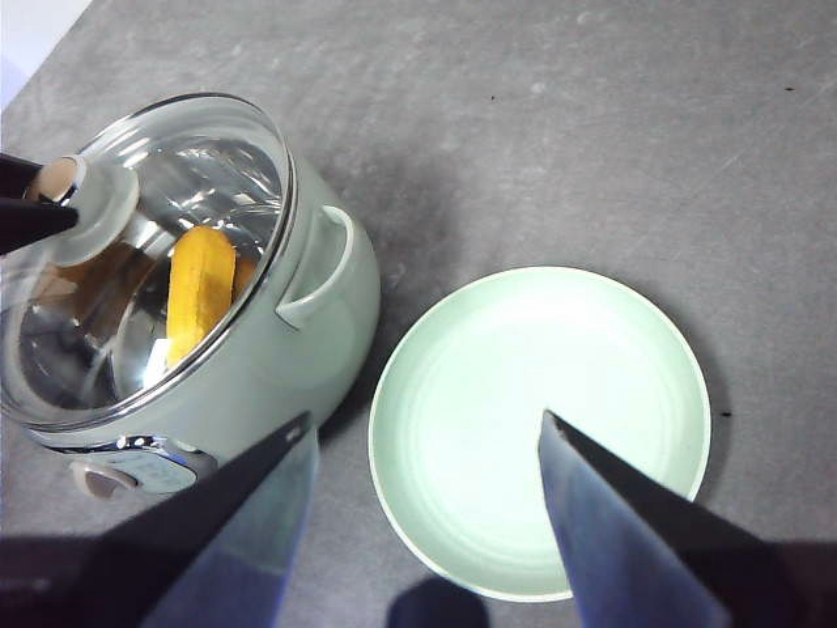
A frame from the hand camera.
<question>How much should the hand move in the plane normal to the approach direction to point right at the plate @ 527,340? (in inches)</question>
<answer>right by 2.6 in / down by 3.4 in</answer>
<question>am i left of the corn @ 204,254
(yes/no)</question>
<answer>no</answer>
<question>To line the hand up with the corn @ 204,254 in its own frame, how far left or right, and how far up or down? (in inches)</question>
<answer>left by 6.4 in / down by 1.8 in</answer>
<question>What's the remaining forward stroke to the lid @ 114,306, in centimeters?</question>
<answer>approximately 30.2 cm</answer>
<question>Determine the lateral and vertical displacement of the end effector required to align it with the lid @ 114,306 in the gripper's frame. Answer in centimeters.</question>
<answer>left by 23.6 cm / down by 8.5 cm</answer>
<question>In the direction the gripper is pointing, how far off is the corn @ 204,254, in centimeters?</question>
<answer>approximately 30.4 cm</answer>
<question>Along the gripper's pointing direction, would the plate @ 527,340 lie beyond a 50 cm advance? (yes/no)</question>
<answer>no</answer>
